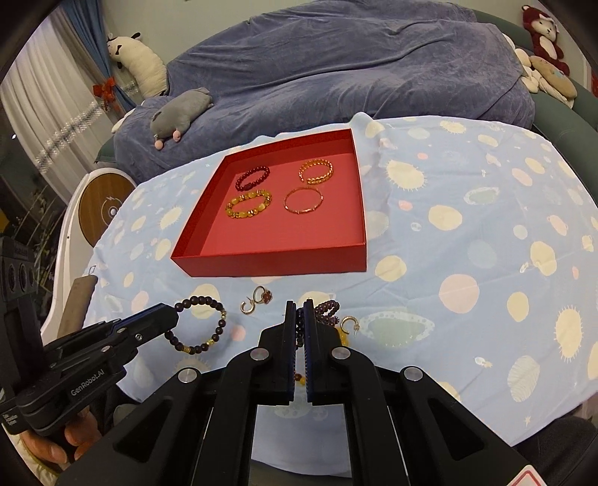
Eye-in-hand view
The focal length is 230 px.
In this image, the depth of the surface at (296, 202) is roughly 13.2 in.
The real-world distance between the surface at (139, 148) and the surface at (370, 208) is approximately 51.2 in.
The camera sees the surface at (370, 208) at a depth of 11.4 in.
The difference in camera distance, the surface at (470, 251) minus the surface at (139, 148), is -29.7 in.
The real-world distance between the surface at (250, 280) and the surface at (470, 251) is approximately 10.5 in.
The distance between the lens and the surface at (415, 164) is 12.6 in.
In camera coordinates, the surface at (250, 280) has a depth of 10.9 in.
